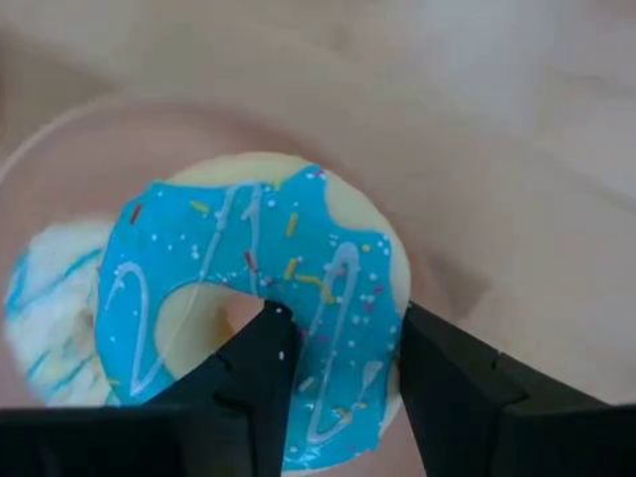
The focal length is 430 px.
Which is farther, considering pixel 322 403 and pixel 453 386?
pixel 322 403

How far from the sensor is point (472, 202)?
14.4 cm

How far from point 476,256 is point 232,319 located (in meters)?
0.087

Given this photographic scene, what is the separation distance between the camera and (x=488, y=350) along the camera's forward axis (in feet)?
0.253

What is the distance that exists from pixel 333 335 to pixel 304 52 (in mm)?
99

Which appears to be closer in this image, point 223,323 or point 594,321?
point 223,323

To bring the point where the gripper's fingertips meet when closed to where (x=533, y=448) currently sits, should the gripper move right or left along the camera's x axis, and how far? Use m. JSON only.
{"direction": "right", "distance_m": 0.020}

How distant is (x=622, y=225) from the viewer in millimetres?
137

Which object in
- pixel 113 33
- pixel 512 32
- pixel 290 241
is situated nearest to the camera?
pixel 290 241

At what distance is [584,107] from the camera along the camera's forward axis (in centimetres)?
13.2

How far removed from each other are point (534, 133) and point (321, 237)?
86 millimetres

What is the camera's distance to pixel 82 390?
0.149m

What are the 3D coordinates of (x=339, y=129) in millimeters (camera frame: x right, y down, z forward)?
(7, -37, 148)

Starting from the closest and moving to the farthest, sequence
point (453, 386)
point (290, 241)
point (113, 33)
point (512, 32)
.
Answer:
point (453, 386)
point (290, 241)
point (512, 32)
point (113, 33)

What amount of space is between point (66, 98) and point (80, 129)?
2.9 cm

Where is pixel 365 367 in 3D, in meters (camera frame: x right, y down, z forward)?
(0.010, 0.028, 0.093)

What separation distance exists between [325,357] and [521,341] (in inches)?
3.54

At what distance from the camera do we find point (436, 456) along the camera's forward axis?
0.080 metres

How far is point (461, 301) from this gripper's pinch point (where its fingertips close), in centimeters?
6.2

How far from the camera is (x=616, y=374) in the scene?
5.76 inches

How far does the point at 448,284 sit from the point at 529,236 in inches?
1.18

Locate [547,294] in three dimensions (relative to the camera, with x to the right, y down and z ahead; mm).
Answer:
(76, 19, 146)

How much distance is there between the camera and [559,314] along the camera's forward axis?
0.479 ft

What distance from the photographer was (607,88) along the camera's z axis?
130 mm

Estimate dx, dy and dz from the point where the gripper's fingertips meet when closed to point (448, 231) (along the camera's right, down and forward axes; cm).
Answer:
(3.9, -2.2, 3.8)

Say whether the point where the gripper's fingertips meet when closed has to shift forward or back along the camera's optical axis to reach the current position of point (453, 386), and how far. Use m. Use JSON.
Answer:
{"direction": "back", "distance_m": 0.038}

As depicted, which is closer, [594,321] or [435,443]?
[435,443]
